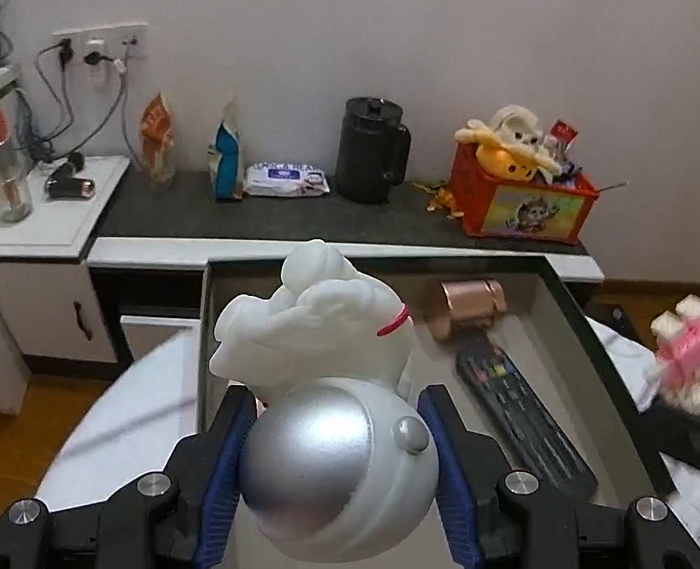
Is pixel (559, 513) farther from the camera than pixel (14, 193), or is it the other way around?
pixel (14, 193)
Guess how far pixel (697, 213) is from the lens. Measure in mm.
around 1382 mm
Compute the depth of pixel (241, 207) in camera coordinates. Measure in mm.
around 988 mm
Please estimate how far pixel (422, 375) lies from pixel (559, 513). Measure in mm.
around 266 mm
